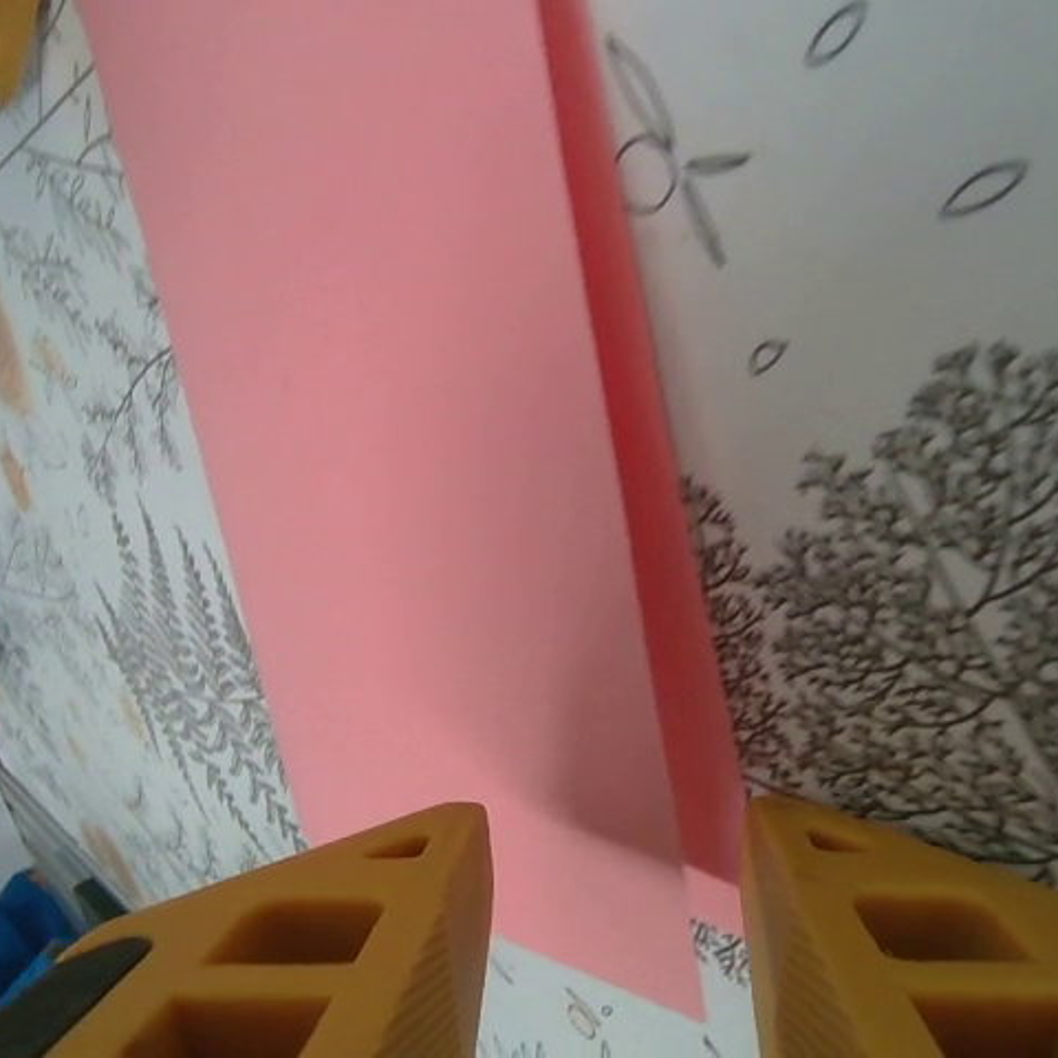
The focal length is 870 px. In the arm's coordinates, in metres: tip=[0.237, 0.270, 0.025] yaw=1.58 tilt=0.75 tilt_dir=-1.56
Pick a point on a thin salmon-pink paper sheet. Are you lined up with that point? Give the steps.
Thin salmon-pink paper sheet: at (353, 199)
Spot straight below the gripper: (678, 793)
Error right in the picture ≈ -0.050 m
Error up in the picture ≈ 0.061 m
Picture right, in the arm's axes = (cos(yaw), sin(yaw)) = (cos(1.58), sin(1.58)) = (-0.009, 1.000)
Picture up, in the arm's axes = (-sin(yaw), cos(yaw)) = (-1.000, -0.009)
Move = error right × picture right + error up × picture up = -0.050 × (-0.009, 1.000) + 0.061 × (-1.000, -0.009) = (-0.061, -0.051) m
Target = tip + move = (0.237, 0.270) + (-0.061, -0.051) = (0.176, 0.219) m
Distance to move = √((-0.061)² + (-0.051)²) = 0.080 m
Lined up (within 0.02 m)? 0.080 ≥ 0.02, so no
